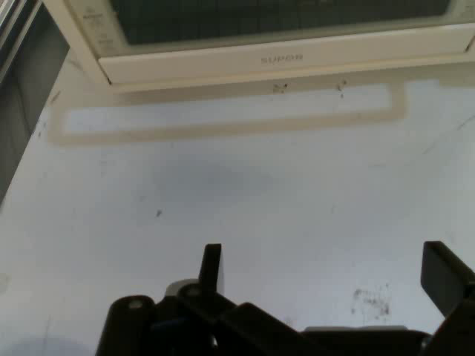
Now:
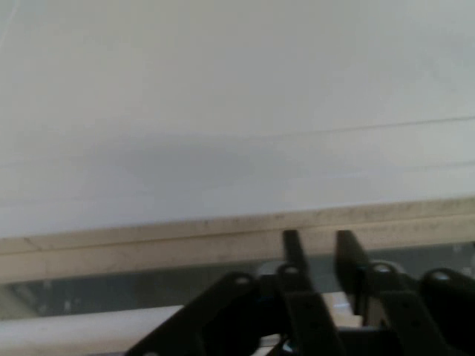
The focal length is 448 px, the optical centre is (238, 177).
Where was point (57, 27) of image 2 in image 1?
out of view
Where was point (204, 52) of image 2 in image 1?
out of view
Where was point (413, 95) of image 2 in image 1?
out of view
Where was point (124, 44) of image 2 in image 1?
out of view
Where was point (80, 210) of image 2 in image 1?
out of view
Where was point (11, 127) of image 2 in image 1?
out of view
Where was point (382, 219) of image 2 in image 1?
out of view
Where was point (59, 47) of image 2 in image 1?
out of view
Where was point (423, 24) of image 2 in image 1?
out of view
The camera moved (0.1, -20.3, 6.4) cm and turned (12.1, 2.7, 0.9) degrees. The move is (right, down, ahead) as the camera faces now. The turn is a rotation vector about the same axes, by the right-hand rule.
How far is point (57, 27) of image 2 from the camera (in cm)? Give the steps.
In image 1: out of view, so can't triangulate
Depth by eye: about 36.7 cm
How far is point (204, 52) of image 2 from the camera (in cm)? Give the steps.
In image 1: out of view, so can't triangulate
Depth by eye: about 33.6 cm
